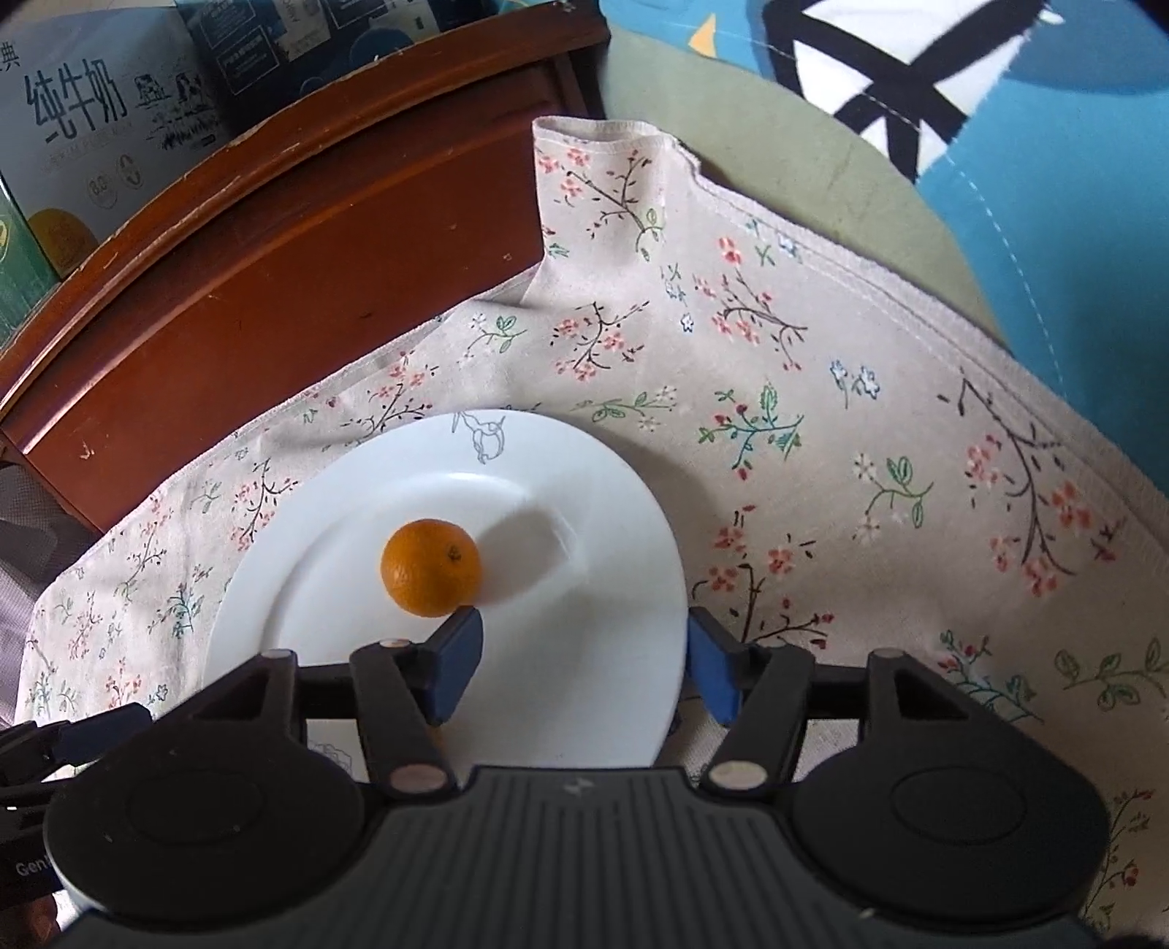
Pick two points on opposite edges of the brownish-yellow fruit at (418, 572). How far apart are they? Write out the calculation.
True size ≈ 3.5 cm
Endpoints: (385, 588), (476, 547)
Apparent size = √((476 - 385)² + (588 - 547)²) = 100 px
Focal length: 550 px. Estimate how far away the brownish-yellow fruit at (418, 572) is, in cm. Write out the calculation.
Distance = focal length · true size / apparent size = 550 · 3.5 / 100 = 19.2 cm
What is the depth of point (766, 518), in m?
0.18
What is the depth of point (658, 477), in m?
0.20
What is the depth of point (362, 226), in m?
0.25
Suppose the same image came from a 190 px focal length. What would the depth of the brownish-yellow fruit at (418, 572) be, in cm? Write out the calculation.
Distance = focal length · true size / apparent size = 190 · 3.5 / 100 = 6.7 cm
